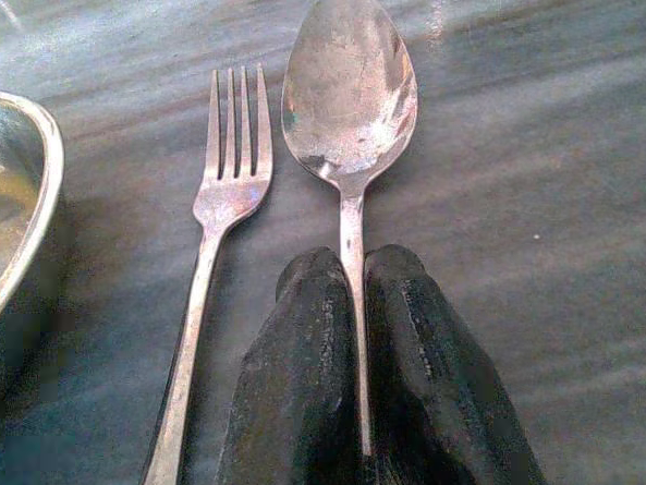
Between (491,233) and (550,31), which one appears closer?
(491,233)

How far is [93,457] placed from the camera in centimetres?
9.0

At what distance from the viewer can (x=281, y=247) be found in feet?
0.361

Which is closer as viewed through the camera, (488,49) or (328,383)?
(328,383)

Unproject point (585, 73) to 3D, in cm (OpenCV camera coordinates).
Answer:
(7.4, -4.8, 12.4)

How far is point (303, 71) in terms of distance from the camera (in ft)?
0.409

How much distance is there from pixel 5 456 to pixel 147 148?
0.094 meters

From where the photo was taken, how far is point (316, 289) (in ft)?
0.259

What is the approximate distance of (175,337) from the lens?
0.101m

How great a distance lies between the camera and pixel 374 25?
4.89 inches

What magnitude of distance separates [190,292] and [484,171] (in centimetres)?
7.9

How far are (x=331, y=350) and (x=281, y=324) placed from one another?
0.010 m

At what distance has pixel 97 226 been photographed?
129 millimetres

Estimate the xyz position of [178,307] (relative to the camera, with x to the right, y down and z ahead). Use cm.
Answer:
(-3.5, 1.6, 10.6)

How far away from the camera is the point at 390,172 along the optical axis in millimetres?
120

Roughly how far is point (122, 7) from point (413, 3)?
0.513 feet

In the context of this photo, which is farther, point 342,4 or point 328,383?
point 342,4

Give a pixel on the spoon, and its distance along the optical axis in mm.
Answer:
(348, 104), 123 mm
